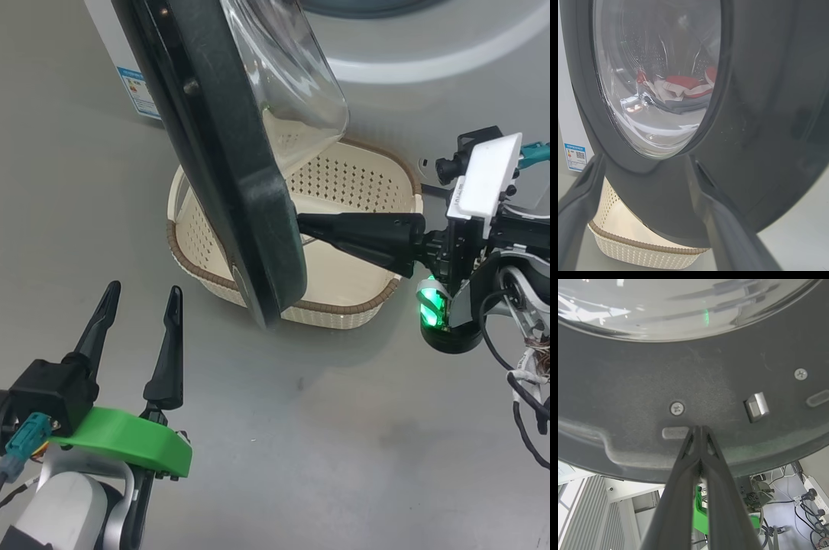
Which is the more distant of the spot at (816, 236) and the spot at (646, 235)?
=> spot at (816, 236)
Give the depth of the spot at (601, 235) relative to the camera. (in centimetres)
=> 33.0
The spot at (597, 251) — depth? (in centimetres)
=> 44.0
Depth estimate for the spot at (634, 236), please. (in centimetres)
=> 49.3
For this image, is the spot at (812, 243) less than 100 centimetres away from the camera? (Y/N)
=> Y
